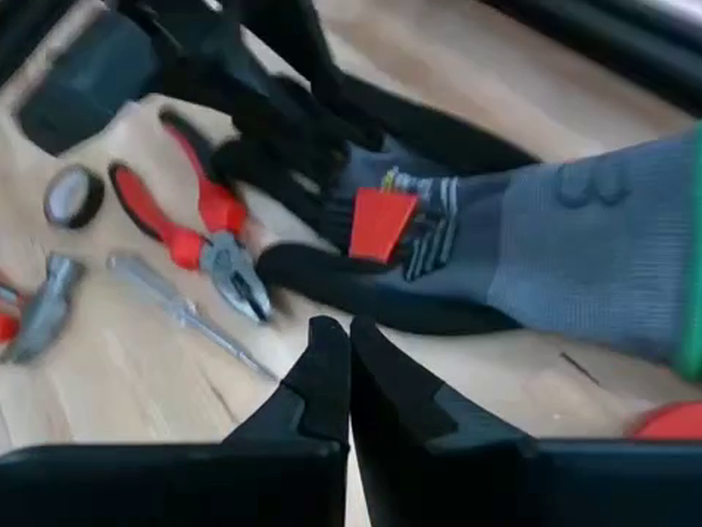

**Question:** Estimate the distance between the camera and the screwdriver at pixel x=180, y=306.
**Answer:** about 0.251 m

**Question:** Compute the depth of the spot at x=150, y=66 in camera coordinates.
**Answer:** about 0.146 m

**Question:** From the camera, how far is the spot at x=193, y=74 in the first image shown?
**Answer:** about 0.173 m

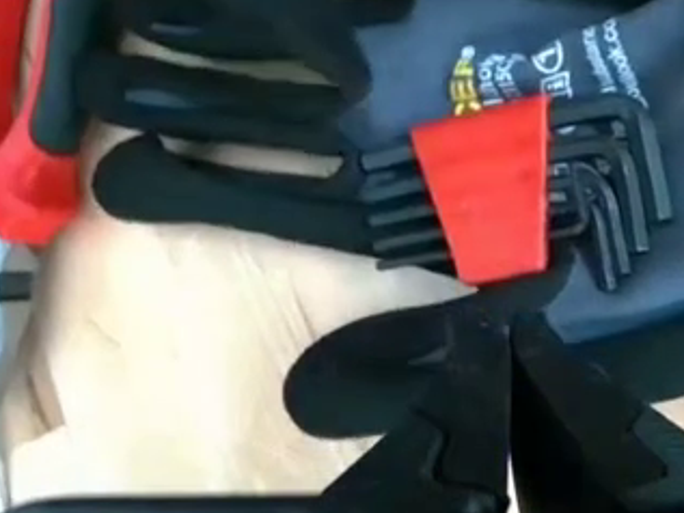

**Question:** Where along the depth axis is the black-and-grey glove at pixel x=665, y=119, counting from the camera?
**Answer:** about 0.119 m

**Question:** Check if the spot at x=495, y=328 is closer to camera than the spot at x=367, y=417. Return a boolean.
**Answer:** true

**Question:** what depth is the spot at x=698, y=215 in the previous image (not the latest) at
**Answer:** about 0.154 m

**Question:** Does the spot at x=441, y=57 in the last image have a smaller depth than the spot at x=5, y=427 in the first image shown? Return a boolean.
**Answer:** true

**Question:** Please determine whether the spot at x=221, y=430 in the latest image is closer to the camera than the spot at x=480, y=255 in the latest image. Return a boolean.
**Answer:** false

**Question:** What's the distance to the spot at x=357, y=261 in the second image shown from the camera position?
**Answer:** about 0.164 m

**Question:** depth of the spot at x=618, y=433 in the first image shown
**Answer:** about 0.174 m

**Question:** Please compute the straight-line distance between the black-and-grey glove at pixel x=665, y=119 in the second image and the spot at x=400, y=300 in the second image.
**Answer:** about 0.069 m

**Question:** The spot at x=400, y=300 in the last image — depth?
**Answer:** about 0.158 m

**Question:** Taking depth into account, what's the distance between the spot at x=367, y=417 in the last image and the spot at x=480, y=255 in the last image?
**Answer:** about 0.042 m

